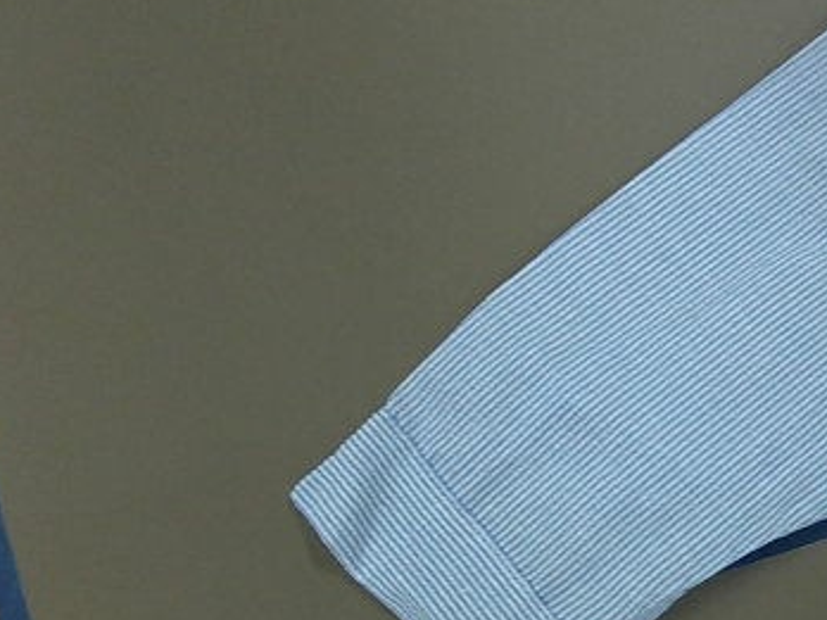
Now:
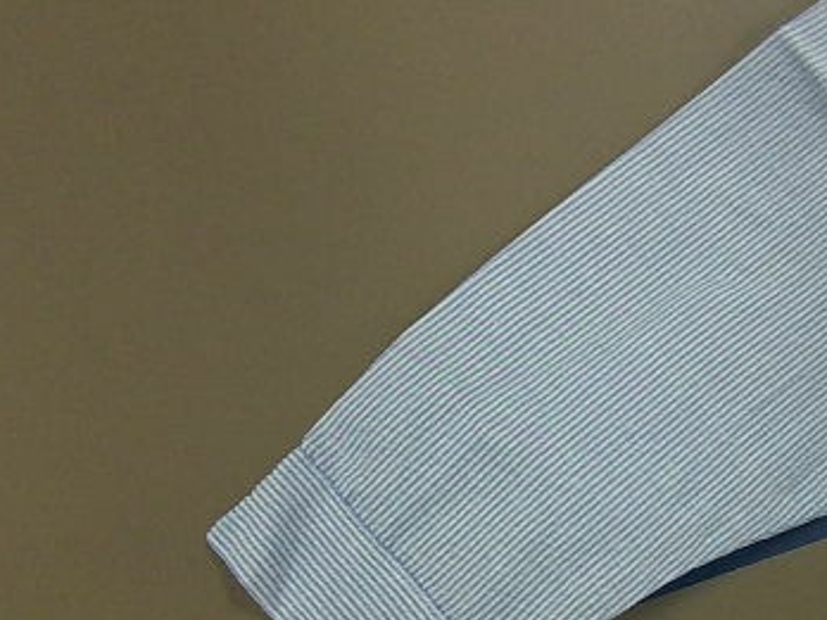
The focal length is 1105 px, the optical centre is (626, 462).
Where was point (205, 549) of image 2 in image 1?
[288, 508]
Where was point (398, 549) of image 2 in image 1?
[480, 512]
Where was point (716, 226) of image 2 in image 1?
[806, 191]
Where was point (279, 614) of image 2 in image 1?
[360, 573]
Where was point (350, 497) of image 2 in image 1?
[433, 459]
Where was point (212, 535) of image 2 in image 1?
[296, 493]
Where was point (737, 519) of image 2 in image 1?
[821, 490]
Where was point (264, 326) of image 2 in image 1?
[349, 284]
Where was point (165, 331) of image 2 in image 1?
[250, 286]
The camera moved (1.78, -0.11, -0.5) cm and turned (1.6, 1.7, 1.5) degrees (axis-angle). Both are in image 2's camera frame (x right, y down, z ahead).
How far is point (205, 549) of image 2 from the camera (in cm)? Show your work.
Same point in image 1: (288, 508)
Lens distortion: small
Corrected for the turn = (288, 508) rotated by (-1.6, -1.7, -1.5) degrees = (253, 549)
Parallax in x = 253 - 205 = 48 px
Pixels from centre = 253 - 626 = -373 px
Depth = (focal length * move right - pixels from centre * move ahead) / parallax = (1105 * 1.78 - (-373) * (-0.5)) / 48 = (1966.9 - 186.5) / 48 = 1780.4 / 48 = 37.1 cm
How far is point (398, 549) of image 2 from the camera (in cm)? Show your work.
Same point in image 1: (480, 512)
Lens distortion: small
Corrected for the turn = (480, 512) rotated by (-1.6, -1.7, -1.5) degrees = (448, 548)
Parallax in x = 448 - 398 = 50 px
Pixels from centre = 448 - 626 = -178 px
Depth = (focal length * move right - pixels from centre * move ahead) / parallax = (1105 * 1.78 - (-178) * (-0.5)) / 50 = (1966.9 - 89) / 50 = 1877.9 / 50 = 37.6 cm
